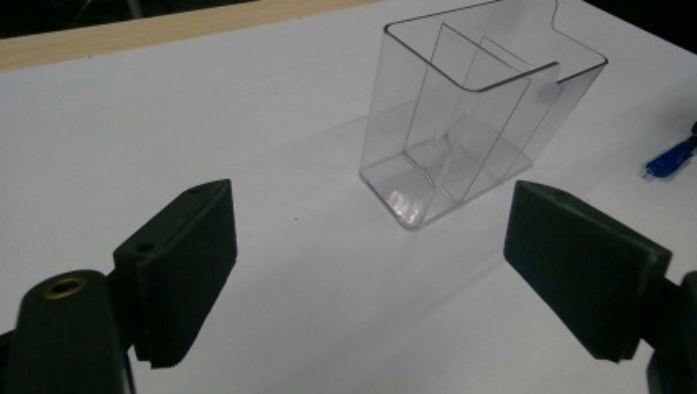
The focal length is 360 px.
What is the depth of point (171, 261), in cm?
6.6
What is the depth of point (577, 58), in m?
0.216
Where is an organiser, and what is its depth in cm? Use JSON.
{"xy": [429, 151], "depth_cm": 17.5}
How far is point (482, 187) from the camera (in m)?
0.235
